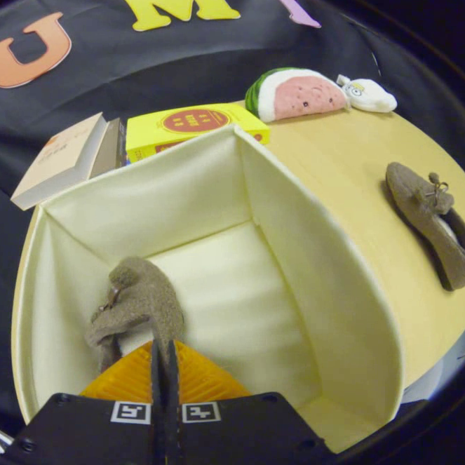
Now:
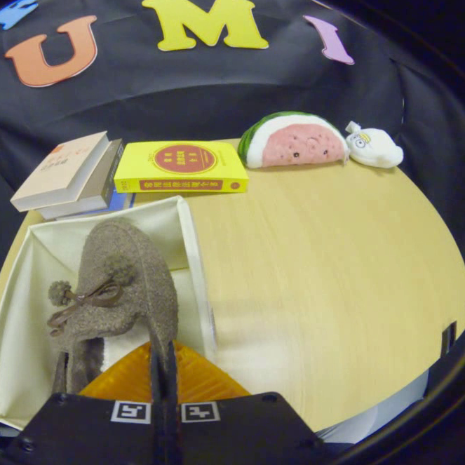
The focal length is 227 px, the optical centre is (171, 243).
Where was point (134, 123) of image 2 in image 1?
[127, 102]
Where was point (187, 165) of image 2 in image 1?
[201, 125]
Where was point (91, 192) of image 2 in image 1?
[103, 168]
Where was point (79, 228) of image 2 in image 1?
[107, 188]
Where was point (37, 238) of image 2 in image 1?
[53, 218]
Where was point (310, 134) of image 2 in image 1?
[312, 84]
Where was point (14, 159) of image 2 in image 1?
[5, 165]
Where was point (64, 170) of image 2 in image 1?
[67, 153]
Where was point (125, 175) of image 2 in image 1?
[137, 144]
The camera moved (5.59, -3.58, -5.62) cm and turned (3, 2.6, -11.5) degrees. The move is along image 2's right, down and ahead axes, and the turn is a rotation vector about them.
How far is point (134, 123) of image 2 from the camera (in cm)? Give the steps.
Match in image 1: (127, 102)
Lens distortion: too large to triangulate
Estimated depth ≈ 64.2 cm
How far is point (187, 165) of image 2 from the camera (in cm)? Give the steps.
Match in image 1: (201, 125)
Lens distortion: too large to triangulate
Estimated depth ≈ 43.7 cm
